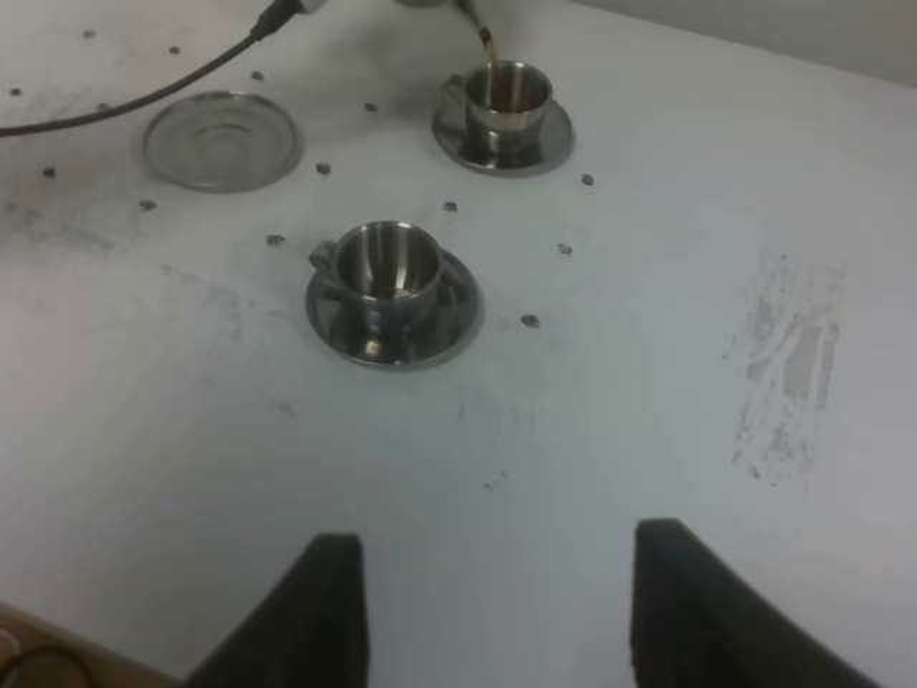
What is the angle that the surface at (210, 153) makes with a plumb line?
89°
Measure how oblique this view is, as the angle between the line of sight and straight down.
41°
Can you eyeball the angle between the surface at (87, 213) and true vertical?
90°
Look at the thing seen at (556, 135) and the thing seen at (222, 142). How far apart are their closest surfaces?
8.6 centimeters
